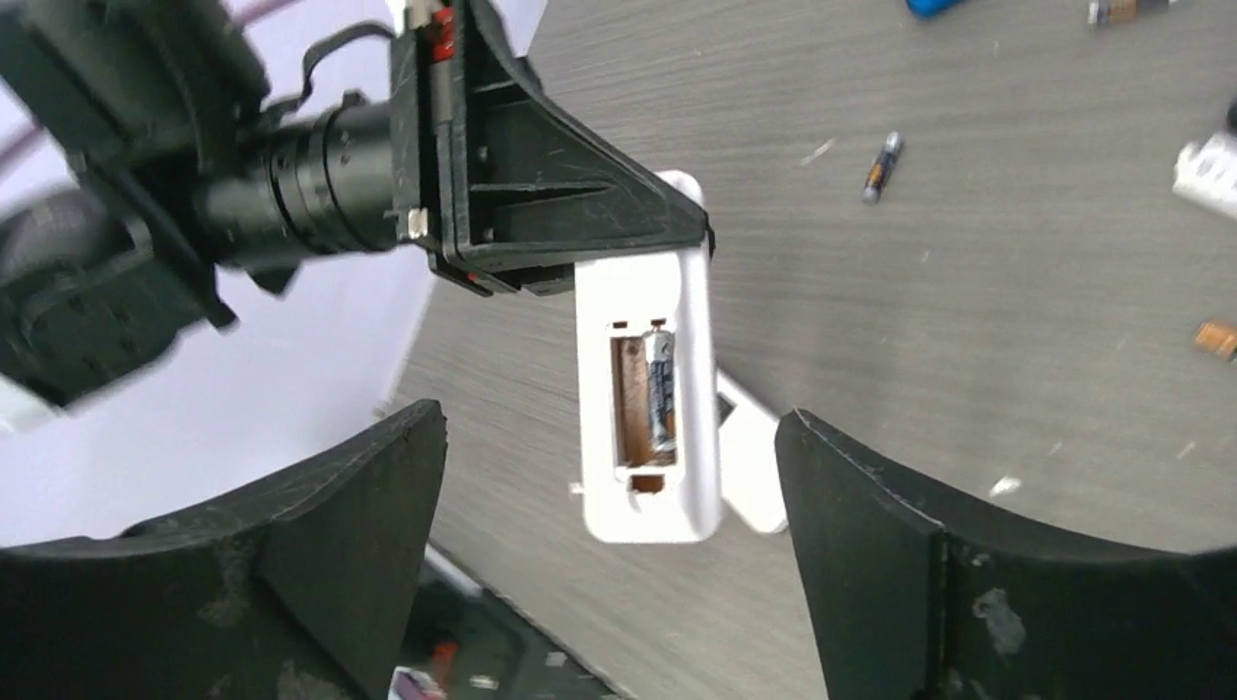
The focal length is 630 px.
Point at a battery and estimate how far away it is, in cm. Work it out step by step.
Pixel: (658, 339)
Edges: (658, 330), (661, 455)
Apparent size = sqrt((661 - 658)^2 + (455 - 330)^2) = 125 px
Physical size: about 4.3 cm
Depth = focal length * physical size / apparent size = 630 * 4.3 / 125 = 21.7 cm
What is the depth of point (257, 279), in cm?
27.3
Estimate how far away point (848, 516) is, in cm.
10.4
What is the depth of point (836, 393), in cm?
36.4
